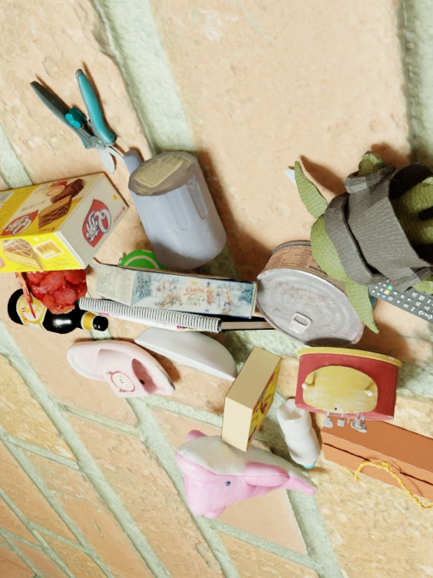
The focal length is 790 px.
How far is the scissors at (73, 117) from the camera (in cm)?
87.2
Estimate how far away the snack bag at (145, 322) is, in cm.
103.9
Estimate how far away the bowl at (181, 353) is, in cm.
107.1
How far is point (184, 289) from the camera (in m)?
0.88
